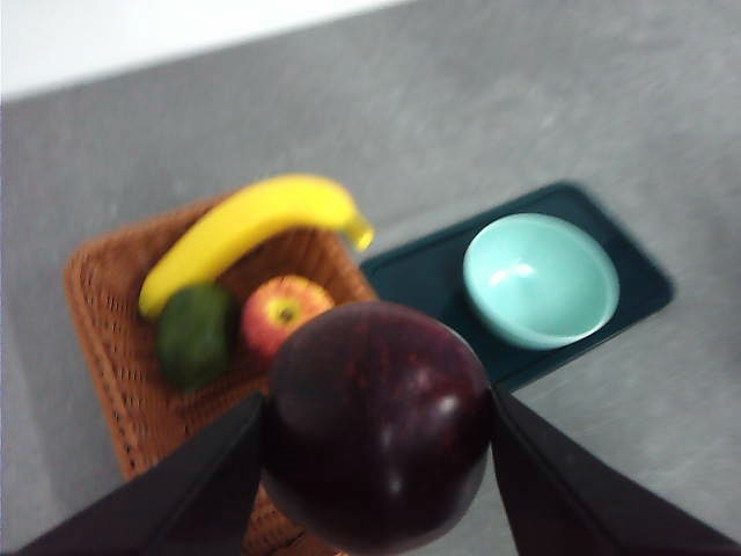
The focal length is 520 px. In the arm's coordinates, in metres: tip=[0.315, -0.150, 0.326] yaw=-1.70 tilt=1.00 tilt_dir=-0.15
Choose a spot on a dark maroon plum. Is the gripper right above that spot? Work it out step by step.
Dark maroon plum: pixel (378, 424)
Where the gripper would land: (383, 405)
Gap right in the image: about -0.001 m
Gap up in the image: about -0.012 m
Image right, in the arm's axes = (cos(yaw), sin(yaw)) = (cos(-1.70), sin(-1.70)) = (-0.129, -0.992)
Image up, in the arm's axes = (-sin(yaw), cos(yaw)) = (0.992, -0.129)
Move = gap right * image right + gap up * image up = -0.001 * (-0.129, -0.992) + (-0.012) * (0.992, -0.129) = (-0.012, 0.003) m
New position = tip + move = (0.315, -0.150) + (-0.012, 0.003) = (0.303, -0.147) m
Length of the move = sqrt((-0.012)^2 + 0.003^2) = 0.012 m
Lined up (within 0.02 m)? 0.012 < 0.02, so yes
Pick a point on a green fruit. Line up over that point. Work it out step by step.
Green fruit: pixel (196, 333)
Where the gripper would land: (383, 405)
Gap right in the image: about -0.123 m
Gap up in the image: about 0.142 m
Image right, in the arm's axes = (cos(yaw), sin(yaw)) = (cos(-1.70), sin(-1.70)) = (-0.129, -0.992)
Image up, in the arm's axes = (-sin(yaw), cos(yaw)) = (0.992, -0.129)
Move = gap right * image right + gap up * image up = -0.123 * (-0.129, -0.992) + 0.142 * (0.992, -0.129) = (0.157, 0.104) m
New position = tip + move = (0.315, -0.150) + (0.157, 0.104) = (0.472, -0.046) m
Length of the move = sqrt(0.157^2 + 0.104^2) = 0.188 m
Lined up already (within 0.02 m)? 0.188 >= 0.02, so no
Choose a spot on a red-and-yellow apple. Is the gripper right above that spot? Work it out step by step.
Red-and-yellow apple: pixel (284, 315)
Where the gripper would land: (383, 405)
Gap right in the image: about -0.061 m
Gap up in the image: about 0.150 m
Image right, in the arm's axes = (cos(yaw), sin(yaw)) = (cos(-1.70), sin(-1.70)) = (-0.129, -0.992)
Image up, in the arm's axes = (-sin(yaw), cos(yaw)) = (0.992, -0.129)
Move = gap right * image right + gap up * image up = -0.061 * (-0.129, -0.992) + 0.150 * (0.992, -0.129) = (0.157, 0.041) m
New position = tip + move = (0.315, -0.150) + (0.157, 0.041) = (0.472, -0.109) m
Length of the move = sqrt(0.157^2 + 0.041^2) = 0.162 m
Lined up (within 0.02 m)? 0.162 >= 0.02, so no
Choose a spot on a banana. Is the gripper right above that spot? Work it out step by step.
Banana: pixel (249, 227)
Where the gripper would land: (383, 405)
Gap right in the image: about -0.093 m
Gap up in the image: about 0.222 m
Image right, in the arm's axes = (cos(yaw), sin(yaw)) = (cos(-1.70), sin(-1.70)) = (-0.129, -0.992)
Image up, in the arm's axes = (-sin(yaw), cos(yaw)) = (0.992, -0.129)
Move = gap right * image right + gap up * image up = -0.093 * (-0.129, -0.992) + 0.222 * (0.992, -0.129) = (0.232, 0.064) m
New position = tip + move = (0.315, -0.150) + (0.232, 0.064) = (0.547, -0.086) m
Length of the move = sqrt(0.232^2 + 0.064^2) = 0.241 m
Lined up (within 0.02 m)? 0.241 >= 0.02, so no
